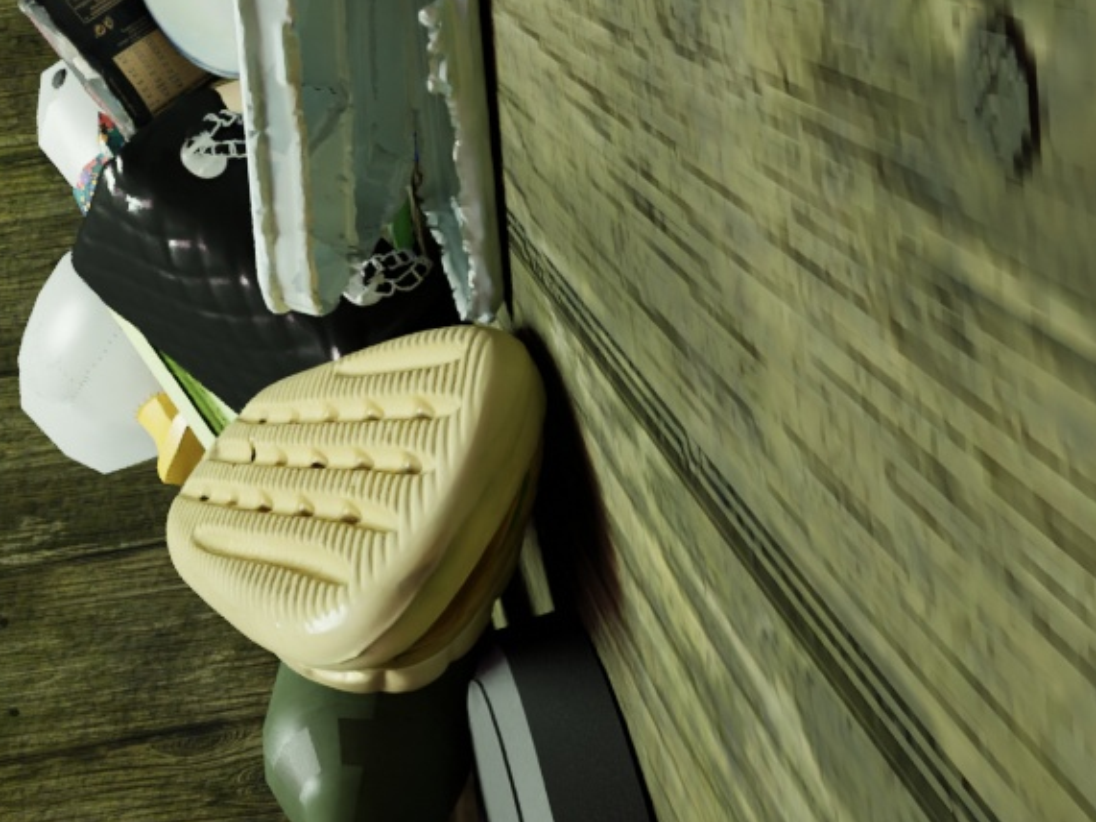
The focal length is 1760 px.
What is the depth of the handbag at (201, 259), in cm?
71.2
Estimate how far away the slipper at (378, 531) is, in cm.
56.1
